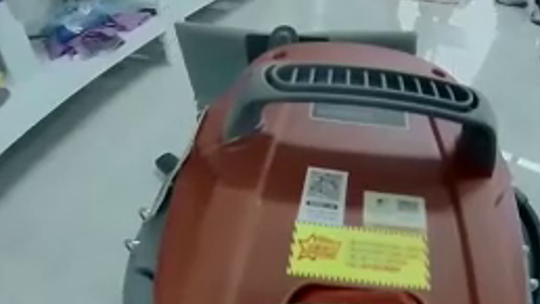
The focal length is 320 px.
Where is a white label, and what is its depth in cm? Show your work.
Pixel: (327, 193)
Edges: (319, 224), (327, 168)
Size in the image = √((327 - 319)² + (224 - 168)²) = 57 px
True size ≈ 2.7 cm
Distance = focal length × true size / size in the image = 320 × 2.7 / 57 = 15.2 cm
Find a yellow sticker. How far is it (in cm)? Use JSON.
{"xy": [361, 256], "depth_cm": 12.9}
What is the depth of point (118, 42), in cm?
74.6
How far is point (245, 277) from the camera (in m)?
0.13
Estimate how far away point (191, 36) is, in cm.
31.8
